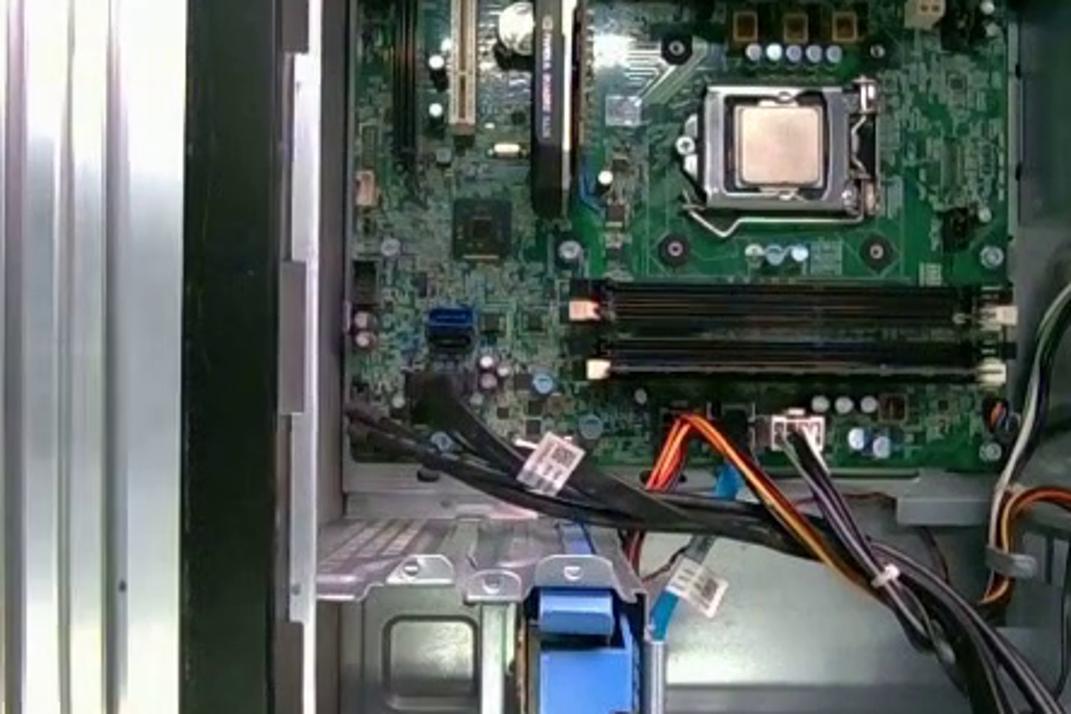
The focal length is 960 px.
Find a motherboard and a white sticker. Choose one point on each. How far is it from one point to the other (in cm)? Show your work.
Motherboard: at (681, 90), depth ≈ 35.2 cm
White sticker: at (551, 464), depth ≈ 28.1 cm
Offset in the image plane ≈ 14.3 cm
Depth offset = 35.2 − 28.1 = 7.1 cm
Straight-line distance = √(offset in the image plane² + depth offset²) = √(14.3² + 7.1²) = 16.0 cm
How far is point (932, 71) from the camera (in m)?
0.353
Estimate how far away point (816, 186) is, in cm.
34.8
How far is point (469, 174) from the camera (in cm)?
35.1
